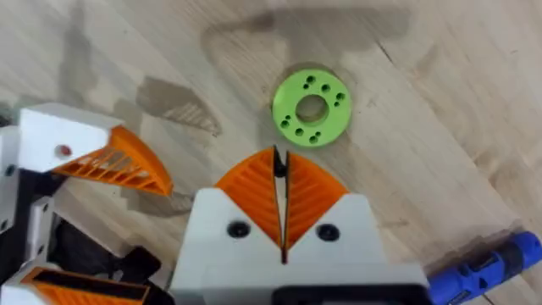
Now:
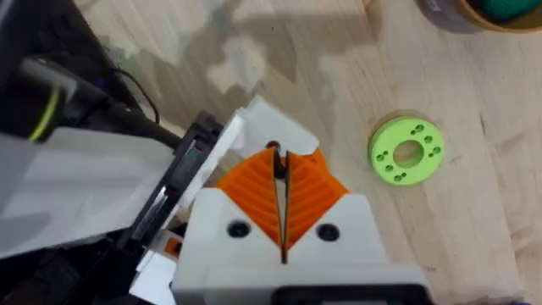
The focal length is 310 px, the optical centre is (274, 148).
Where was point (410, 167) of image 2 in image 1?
[320, 124]
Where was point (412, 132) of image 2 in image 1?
[305, 86]
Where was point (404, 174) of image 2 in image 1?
[318, 133]
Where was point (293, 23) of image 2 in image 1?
[143, 19]
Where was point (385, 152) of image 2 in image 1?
[287, 116]
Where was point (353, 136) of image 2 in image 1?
[254, 111]
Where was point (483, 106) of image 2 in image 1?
[377, 32]
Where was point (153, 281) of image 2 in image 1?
out of view
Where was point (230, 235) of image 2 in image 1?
on the gripper
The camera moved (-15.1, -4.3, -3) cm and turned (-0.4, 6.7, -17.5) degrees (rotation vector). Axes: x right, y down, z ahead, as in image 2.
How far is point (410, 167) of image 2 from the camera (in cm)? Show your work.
In image 1: (320, 124)
Lens distortion: small
Without the rotation = (320, 124) rotated by (0.4, -6.7, 17.5) degrees = (289, 131)
Parallax in x = 289 − 410 = -121 px
Pixels from centre = 289 − 274 = 15 px
Depth = (focal length × move right − pixels from centre × move ahead) ÷ parallax = (310 × (-15.1) − 15 × (-3)) ÷ (-121) = (-4681 − (-45)) ÷ (-121) = -4636 ÷ (-121) = 38.3 cm
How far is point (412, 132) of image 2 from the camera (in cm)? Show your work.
In image 1: (305, 86)
Lens distortion: small
Without the rotation = (305, 86) rotated by (0.4, -6.7, 17.5) degrees = (287, 91)
Parallax in x = 287 − 412 = -125 px
Pixels from centre = 287 − 274 = 13 px
Depth = (focal length × move right − pixels from centre × move ahead) ÷ parallax = (310 × (-15.1) − 13 × (-3)) ÷ (-125) = (-4681 − (-39)) ÷ (-125) = -4642 ÷ (-125) = 37.1 cm
